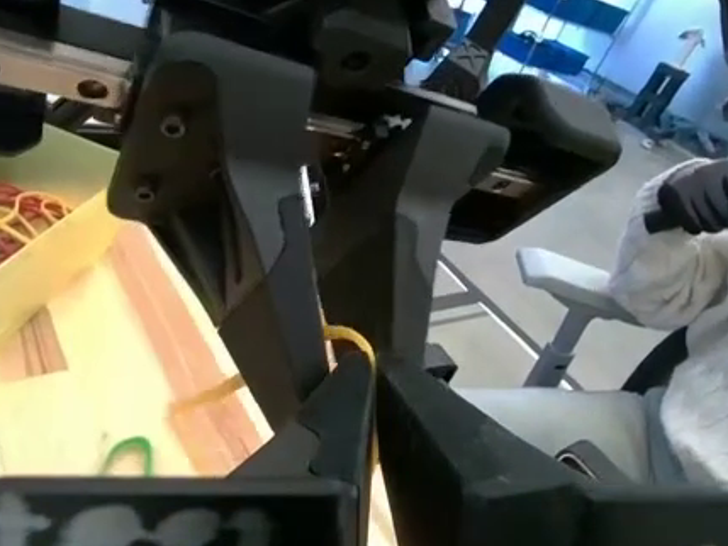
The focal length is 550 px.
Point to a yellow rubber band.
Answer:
(350, 338)

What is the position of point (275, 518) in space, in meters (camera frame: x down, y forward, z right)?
(0.016, 0.035, -0.006)

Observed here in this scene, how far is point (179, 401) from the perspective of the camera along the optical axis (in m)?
0.33

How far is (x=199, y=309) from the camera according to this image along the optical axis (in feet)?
1.31

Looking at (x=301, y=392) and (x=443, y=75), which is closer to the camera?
(x=301, y=392)

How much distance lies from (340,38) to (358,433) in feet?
0.31

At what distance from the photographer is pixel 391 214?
0.13 m

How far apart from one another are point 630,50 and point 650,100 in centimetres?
40.5

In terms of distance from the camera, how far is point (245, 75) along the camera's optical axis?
4.11 inches

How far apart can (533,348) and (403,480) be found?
1.93 m

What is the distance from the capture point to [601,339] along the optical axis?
2.08 m

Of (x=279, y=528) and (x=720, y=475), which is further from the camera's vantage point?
(x=720, y=475)

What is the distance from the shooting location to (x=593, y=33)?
3855mm

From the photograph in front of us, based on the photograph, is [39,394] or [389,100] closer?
[389,100]

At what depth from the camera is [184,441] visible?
0.31 meters

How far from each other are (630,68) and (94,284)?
4592 mm

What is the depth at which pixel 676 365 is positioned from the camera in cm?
77.2

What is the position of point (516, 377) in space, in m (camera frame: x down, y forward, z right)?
(0.328, 1.747, 0.474)
